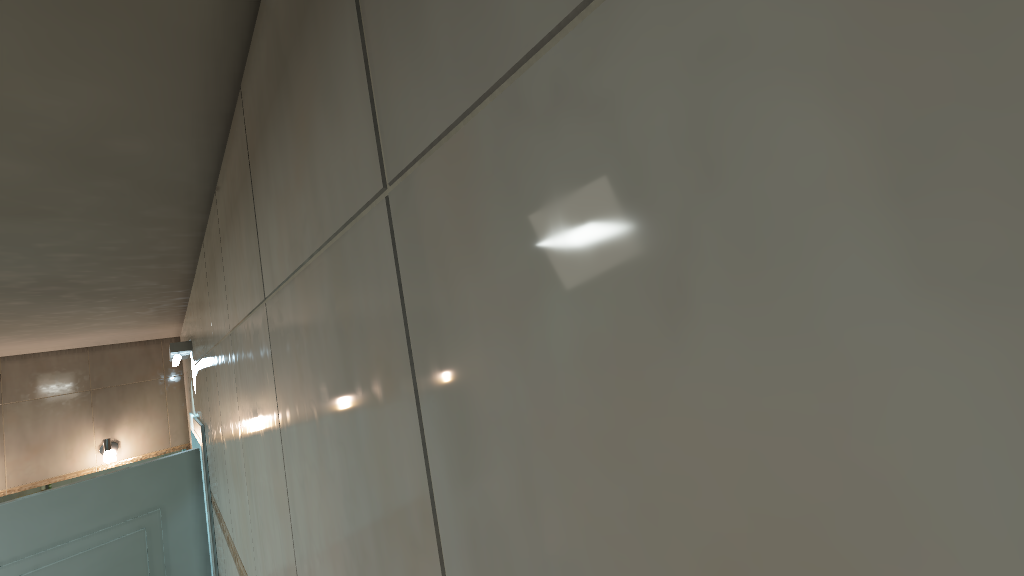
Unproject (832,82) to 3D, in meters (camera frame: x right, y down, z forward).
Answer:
(0.055, -0.035, 0.068)

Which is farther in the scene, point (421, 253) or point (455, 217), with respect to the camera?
point (421, 253)

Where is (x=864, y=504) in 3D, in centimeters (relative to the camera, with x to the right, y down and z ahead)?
(6.1, 3.7, 6.8)

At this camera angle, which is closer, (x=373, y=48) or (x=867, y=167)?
(x=867, y=167)

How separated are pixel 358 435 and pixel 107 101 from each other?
0.525 meters

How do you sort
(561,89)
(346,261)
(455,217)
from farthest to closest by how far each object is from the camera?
(346,261), (455,217), (561,89)

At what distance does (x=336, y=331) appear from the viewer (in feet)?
0.886

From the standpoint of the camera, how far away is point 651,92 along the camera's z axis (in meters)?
0.092

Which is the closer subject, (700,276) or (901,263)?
(901,263)

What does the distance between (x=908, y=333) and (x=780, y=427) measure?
27 millimetres

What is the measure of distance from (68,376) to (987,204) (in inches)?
139.27

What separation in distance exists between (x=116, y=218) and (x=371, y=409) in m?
0.881

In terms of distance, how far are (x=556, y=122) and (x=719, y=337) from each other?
0.236ft

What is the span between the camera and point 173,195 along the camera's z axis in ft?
2.332

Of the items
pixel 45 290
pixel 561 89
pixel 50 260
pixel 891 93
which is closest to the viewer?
pixel 891 93

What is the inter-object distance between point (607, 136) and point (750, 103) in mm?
33

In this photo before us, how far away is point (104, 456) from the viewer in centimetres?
227.9

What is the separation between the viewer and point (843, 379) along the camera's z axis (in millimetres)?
69

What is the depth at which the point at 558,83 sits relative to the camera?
0.367 ft

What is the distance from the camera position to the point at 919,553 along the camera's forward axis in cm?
6.4

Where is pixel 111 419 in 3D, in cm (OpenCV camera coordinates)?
(-242.2, 79.5, 240.3)

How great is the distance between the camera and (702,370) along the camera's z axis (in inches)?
3.44

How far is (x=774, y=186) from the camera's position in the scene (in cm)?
7.5
